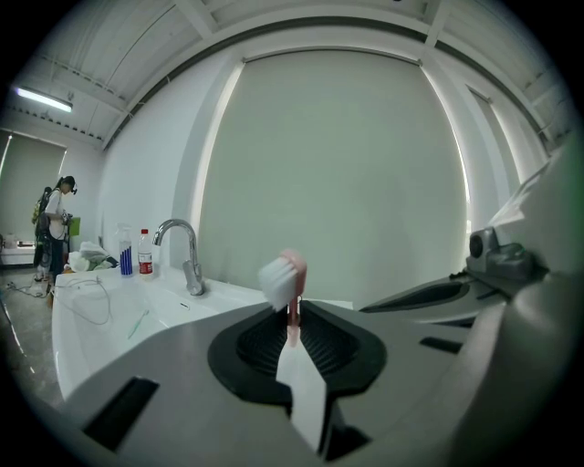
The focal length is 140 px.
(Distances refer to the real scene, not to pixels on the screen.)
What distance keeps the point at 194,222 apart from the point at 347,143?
34.31 inches

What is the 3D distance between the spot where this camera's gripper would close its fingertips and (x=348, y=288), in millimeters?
525

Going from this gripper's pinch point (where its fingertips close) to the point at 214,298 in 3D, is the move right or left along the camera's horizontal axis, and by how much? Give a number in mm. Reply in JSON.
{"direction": "left", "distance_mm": 264}

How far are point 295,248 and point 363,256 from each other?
29.4cm

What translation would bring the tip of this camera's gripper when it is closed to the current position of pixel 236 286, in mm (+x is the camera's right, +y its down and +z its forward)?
(-199, 132, 328)

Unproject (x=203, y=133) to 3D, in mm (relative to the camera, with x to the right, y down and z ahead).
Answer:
(-520, -583, 615)

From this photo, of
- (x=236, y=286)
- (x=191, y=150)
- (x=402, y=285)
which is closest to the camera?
(x=236, y=286)

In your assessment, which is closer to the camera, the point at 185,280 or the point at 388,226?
the point at 185,280

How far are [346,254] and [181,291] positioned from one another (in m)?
0.653

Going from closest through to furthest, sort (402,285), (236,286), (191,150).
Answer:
1. (236,286)
2. (402,285)
3. (191,150)

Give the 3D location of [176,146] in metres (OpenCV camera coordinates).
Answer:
(-0.630, -0.475, 0.543)

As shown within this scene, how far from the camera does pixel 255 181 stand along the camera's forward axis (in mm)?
623

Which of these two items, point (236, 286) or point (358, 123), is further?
point (358, 123)

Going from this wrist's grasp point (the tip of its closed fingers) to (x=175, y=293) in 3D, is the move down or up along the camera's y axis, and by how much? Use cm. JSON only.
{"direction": "down", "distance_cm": 15.6}

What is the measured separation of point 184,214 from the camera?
59.5cm

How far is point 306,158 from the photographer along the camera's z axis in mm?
591

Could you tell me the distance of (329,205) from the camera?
56.7cm

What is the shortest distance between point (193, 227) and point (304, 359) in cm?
75.3

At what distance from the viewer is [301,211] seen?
0.584 meters

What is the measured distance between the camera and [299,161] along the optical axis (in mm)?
595

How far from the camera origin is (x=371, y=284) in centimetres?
52.8

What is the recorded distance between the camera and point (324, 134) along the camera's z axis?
58.3cm

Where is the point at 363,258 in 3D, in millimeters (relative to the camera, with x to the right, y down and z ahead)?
(301, 107, 538)

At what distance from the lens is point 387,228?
527 millimetres

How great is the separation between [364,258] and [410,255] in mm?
228

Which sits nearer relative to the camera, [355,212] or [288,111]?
[355,212]

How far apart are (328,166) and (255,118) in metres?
0.530
